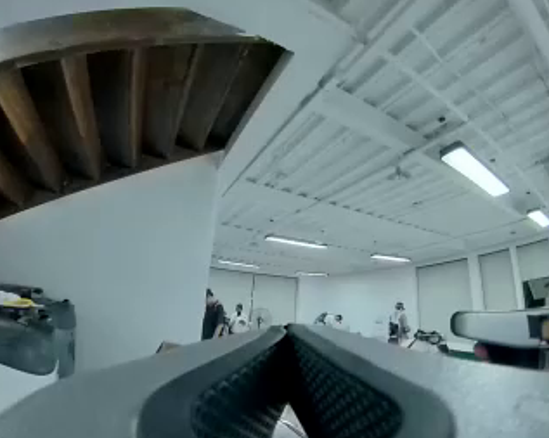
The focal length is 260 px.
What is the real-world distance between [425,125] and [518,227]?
373.7cm

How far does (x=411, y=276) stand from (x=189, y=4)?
20.166 ft

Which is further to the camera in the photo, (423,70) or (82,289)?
(82,289)

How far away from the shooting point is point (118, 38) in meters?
0.752

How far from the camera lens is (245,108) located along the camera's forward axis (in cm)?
183.7

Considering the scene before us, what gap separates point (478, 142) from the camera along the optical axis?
191.4cm

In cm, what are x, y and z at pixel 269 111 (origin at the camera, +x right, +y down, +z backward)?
(-3.8, -68.7, -158.3)

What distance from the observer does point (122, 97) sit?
1117 millimetres

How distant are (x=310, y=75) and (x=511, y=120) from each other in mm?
1802

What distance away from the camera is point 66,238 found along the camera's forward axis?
61.88 inches

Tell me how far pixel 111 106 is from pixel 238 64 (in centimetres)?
71.1

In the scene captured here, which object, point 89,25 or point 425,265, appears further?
point 425,265

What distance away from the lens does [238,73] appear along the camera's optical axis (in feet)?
4.896

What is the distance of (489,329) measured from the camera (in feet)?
0.544

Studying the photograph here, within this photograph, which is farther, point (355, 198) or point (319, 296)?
point (319, 296)

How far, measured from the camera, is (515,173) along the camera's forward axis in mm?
2324

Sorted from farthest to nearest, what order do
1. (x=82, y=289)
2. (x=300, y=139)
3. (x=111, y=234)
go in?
(x=300, y=139) > (x=111, y=234) > (x=82, y=289)

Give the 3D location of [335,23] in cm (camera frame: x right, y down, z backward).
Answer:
(26.3, -86.6, -95.5)

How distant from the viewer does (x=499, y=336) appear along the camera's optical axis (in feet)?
0.513

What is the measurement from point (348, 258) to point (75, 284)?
476.5 centimetres

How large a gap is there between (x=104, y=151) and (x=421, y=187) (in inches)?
124.81

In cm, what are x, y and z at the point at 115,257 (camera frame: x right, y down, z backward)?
(-113.4, 28.6, -172.1)

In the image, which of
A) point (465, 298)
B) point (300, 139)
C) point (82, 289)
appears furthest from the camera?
point (465, 298)
